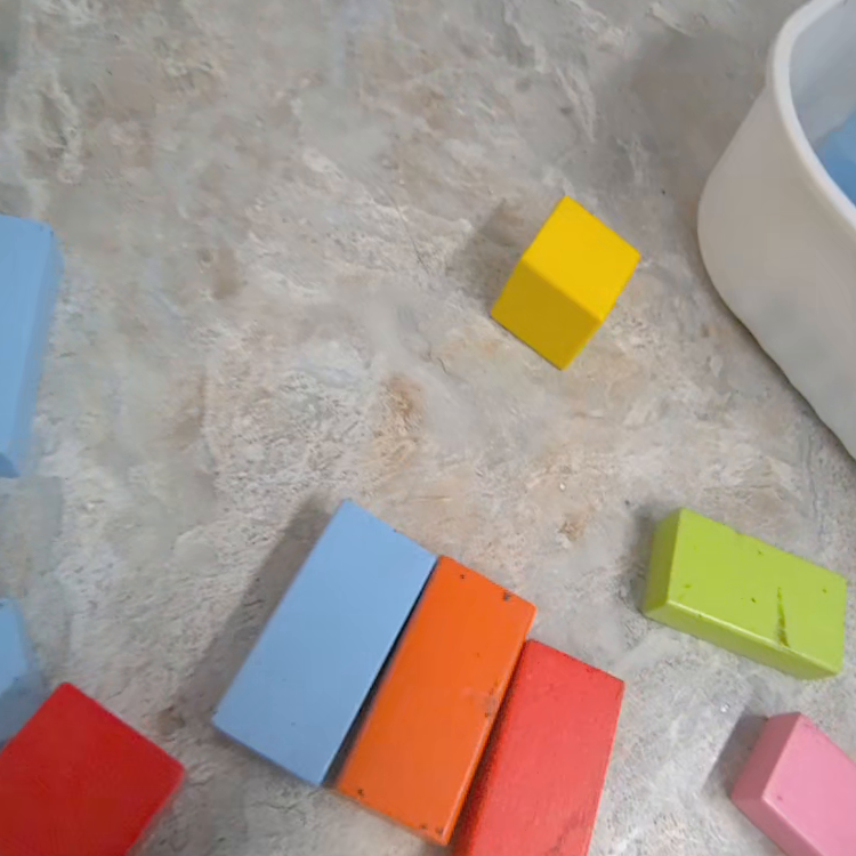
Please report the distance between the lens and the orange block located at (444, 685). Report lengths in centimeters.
About 18.4 cm from the camera.

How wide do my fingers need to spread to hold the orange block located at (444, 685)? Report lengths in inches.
I'd estimate 1.1 in.

